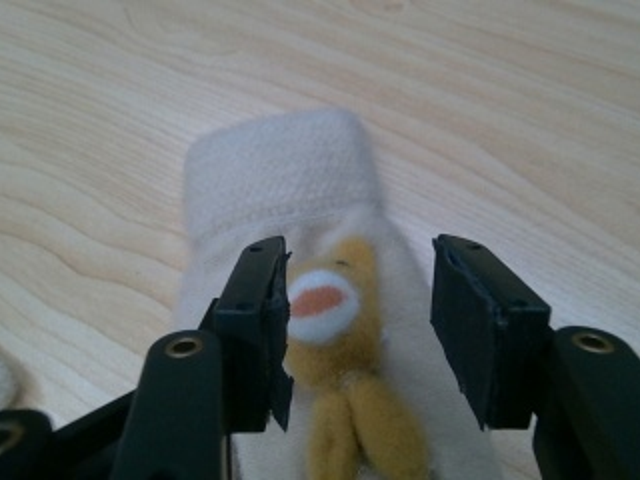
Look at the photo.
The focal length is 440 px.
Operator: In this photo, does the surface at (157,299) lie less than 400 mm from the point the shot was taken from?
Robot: Yes.
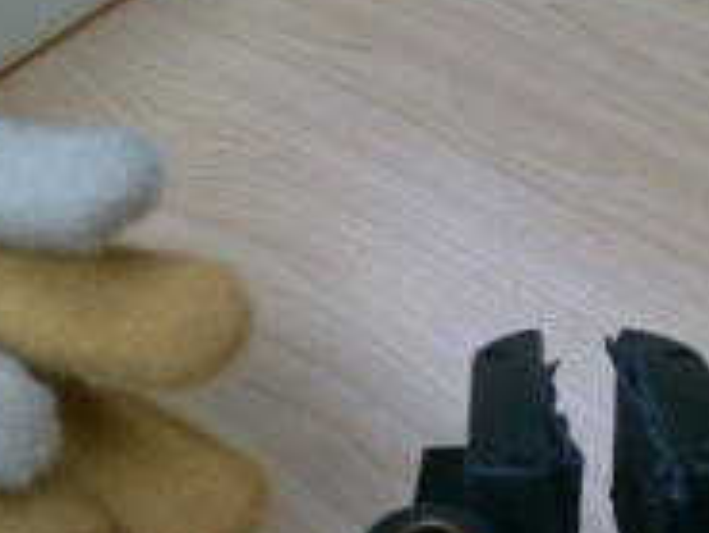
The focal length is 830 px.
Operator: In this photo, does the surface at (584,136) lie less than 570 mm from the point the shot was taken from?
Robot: Yes.
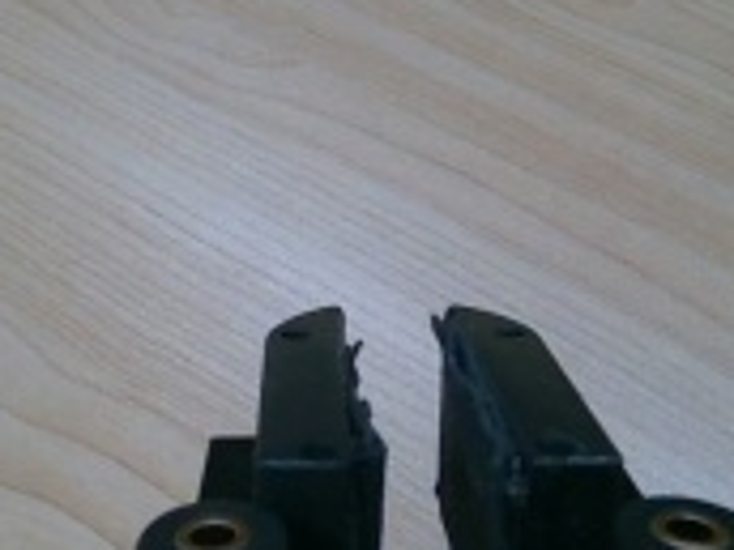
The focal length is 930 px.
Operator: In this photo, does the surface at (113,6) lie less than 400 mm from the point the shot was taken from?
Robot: Yes.
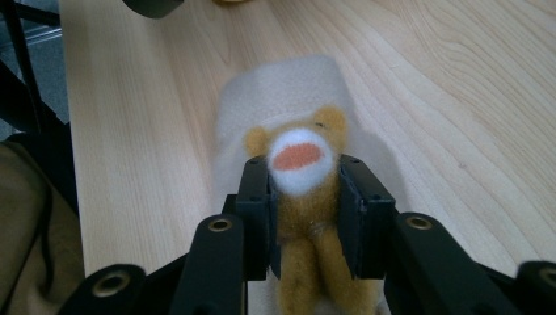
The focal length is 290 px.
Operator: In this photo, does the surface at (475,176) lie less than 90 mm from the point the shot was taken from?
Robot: No.
